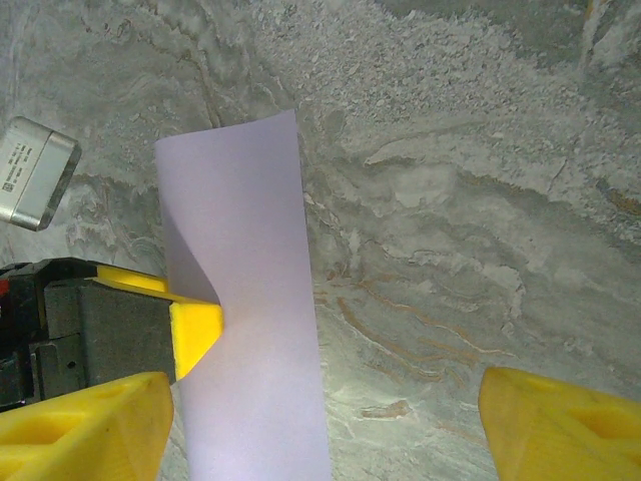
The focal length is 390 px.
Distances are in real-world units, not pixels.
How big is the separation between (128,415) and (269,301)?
0.126m

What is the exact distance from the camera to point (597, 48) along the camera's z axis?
11.2cm

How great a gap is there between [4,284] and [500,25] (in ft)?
0.685

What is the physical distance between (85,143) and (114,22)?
103 millimetres

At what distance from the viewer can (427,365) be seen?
149mm

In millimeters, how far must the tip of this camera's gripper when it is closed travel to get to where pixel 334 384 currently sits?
90

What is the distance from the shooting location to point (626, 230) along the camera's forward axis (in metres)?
0.110

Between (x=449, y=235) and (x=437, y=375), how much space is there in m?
0.053

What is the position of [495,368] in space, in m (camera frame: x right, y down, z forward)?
(0.039, 0.029, 0.087)

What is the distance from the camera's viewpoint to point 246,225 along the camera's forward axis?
8.23 inches

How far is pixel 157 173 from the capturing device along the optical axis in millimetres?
263

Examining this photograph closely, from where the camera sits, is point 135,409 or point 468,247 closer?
point 135,409

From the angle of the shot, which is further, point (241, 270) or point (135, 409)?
point (241, 270)

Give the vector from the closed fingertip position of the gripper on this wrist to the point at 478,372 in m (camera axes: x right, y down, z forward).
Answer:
(0.054, 0.011, 0.044)

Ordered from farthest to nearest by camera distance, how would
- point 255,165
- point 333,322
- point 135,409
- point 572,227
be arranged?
point 255,165
point 333,322
point 572,227
point 135,409

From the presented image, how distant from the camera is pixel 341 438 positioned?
6.96 inches

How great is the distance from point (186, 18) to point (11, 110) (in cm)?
36.5

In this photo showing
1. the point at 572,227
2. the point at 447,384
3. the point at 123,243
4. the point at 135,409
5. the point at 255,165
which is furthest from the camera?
the point at 123,243

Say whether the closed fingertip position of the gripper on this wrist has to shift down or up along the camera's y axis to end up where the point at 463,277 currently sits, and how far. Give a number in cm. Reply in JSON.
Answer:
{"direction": "up", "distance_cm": 2.3}

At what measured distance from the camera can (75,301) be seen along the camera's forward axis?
155 mm

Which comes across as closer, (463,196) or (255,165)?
(463,196)

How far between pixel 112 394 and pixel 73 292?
94mm

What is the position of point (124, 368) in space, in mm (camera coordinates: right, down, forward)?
(-81, 52, 160)

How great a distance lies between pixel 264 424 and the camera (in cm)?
20.8

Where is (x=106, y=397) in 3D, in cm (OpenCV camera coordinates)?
(-4.3, 3.1, 7.8)

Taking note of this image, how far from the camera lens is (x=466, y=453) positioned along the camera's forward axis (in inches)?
5.56

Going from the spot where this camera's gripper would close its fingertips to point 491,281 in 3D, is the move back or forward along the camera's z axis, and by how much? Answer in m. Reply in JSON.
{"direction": "forward", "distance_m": 0.040}
